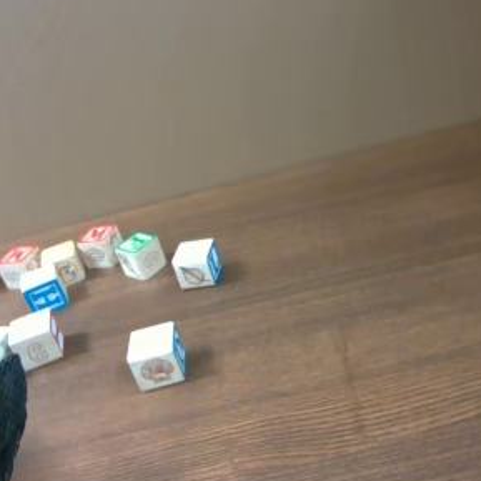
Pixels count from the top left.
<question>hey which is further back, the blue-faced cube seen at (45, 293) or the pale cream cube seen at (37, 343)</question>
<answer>The blue-faced cube</answer>
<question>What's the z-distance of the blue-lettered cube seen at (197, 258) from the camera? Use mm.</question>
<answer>444 mm</answer>
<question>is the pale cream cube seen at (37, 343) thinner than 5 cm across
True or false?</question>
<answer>True</answer>
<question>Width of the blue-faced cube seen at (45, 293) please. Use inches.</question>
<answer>1.3 in</answer>
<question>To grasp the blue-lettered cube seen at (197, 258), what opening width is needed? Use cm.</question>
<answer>3.8 cm</answer>
